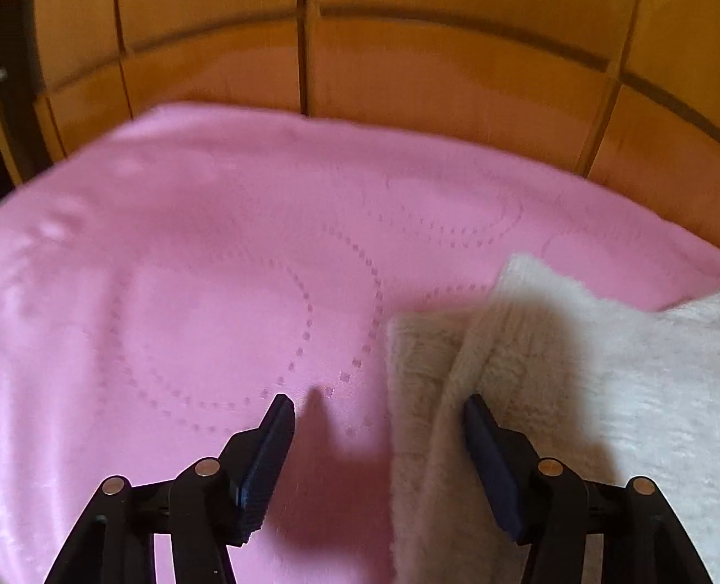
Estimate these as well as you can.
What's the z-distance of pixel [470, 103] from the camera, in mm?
380 mm

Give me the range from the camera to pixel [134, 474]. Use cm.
11.4 cm

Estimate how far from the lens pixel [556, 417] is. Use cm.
12.1 cm

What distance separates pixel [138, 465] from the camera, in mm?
117 mm

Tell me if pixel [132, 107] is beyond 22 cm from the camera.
Yep

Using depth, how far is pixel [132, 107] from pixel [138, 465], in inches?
26.0 in

